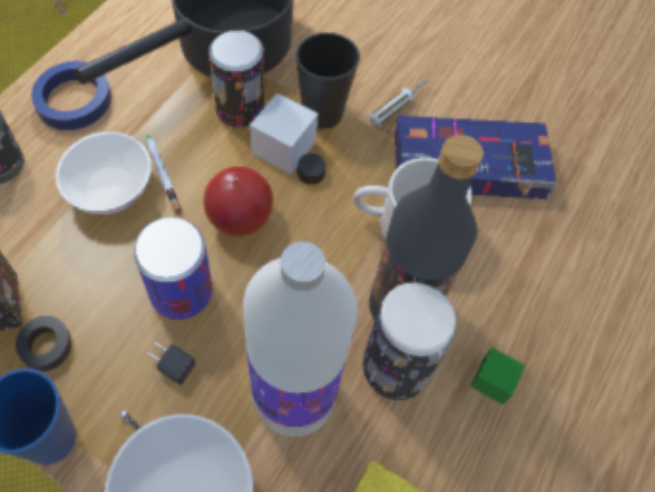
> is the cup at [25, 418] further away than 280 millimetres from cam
Yes.
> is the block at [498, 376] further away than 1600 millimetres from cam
No.
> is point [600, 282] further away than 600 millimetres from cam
Yes.
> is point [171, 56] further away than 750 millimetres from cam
Yes.
